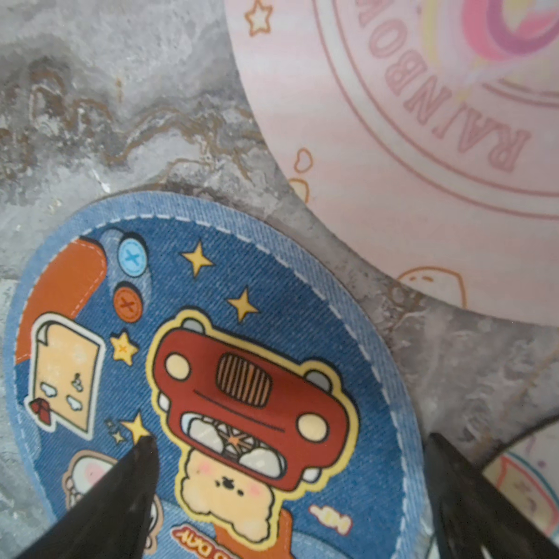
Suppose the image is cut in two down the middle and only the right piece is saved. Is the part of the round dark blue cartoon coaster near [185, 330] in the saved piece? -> No.
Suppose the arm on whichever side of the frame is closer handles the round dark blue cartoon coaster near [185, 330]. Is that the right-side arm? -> No.
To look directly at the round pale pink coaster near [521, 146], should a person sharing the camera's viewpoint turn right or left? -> Right.
